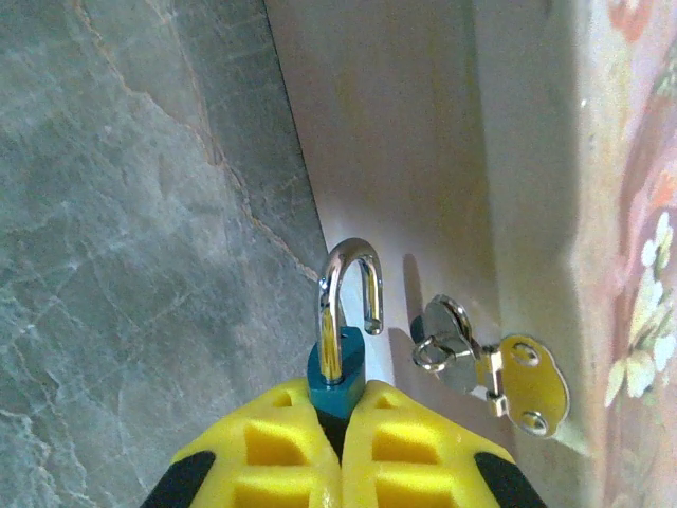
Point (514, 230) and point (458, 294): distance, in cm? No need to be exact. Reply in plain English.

Roughly 2cm in a straight line.

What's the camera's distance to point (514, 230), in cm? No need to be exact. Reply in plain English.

Its depth is about 7cm.

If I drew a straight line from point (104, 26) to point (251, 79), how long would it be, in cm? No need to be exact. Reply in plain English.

4cm or so.

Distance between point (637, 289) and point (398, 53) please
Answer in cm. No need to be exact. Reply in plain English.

6cm or so.

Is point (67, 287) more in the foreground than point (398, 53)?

no

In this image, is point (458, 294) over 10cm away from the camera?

no

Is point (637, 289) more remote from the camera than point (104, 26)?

no

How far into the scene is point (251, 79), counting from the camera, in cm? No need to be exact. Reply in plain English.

11cm or so.

